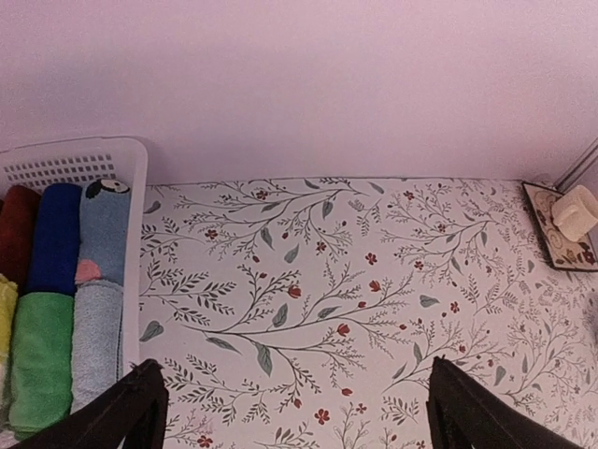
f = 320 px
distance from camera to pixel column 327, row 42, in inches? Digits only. 11.5
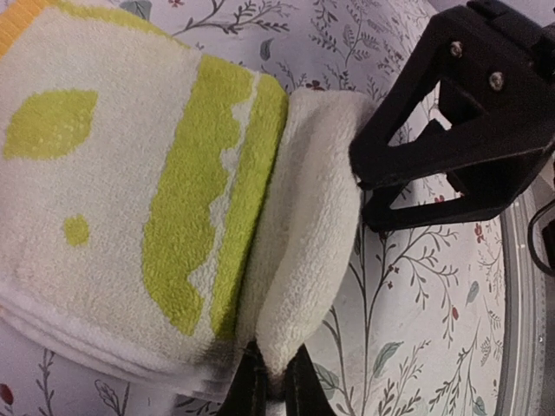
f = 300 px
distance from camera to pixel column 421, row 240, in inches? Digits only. 6.7
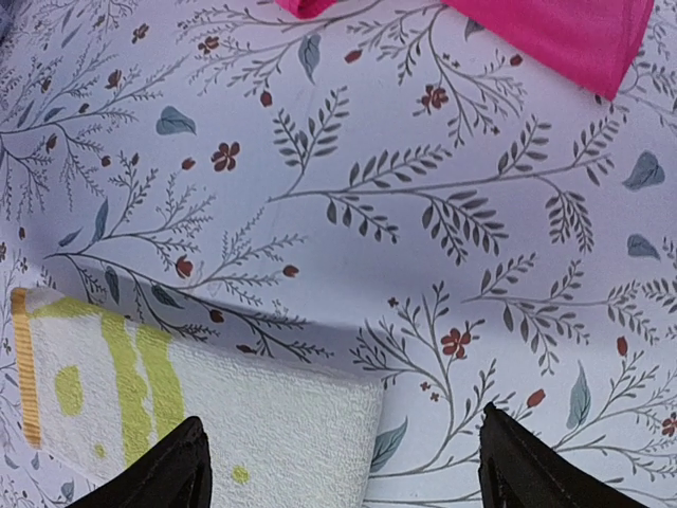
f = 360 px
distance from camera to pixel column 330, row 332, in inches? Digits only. 6.2
